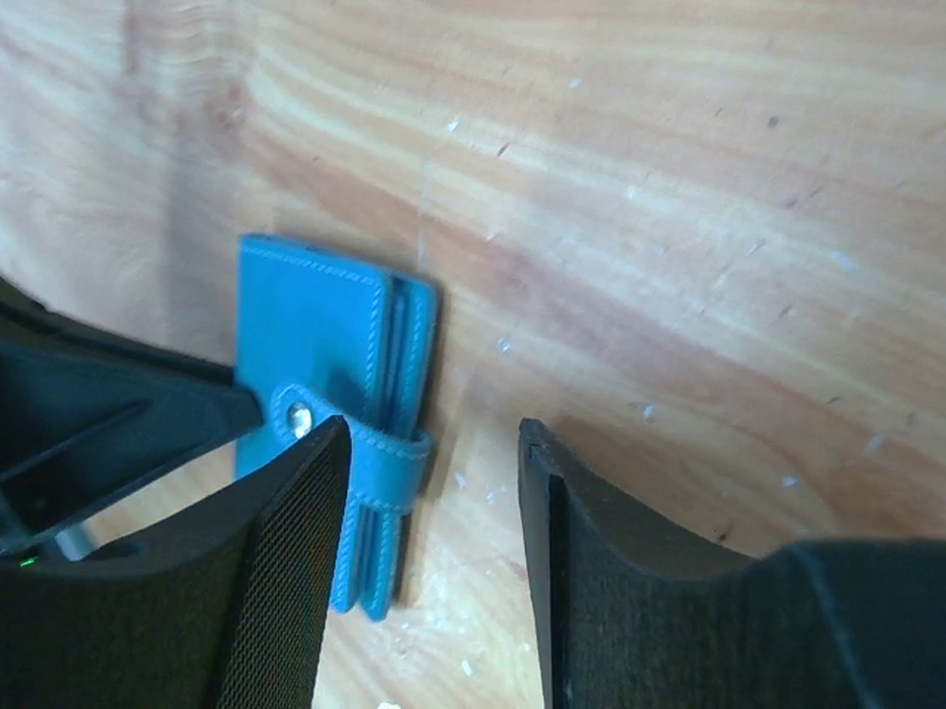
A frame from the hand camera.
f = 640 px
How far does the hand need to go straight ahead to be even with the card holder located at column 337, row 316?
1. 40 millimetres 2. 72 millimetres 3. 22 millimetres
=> 1
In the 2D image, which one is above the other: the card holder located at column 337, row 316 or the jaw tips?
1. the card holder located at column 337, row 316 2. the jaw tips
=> 1
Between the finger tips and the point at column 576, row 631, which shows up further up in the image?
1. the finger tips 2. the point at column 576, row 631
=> 1
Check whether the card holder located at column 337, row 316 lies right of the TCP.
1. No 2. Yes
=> 1
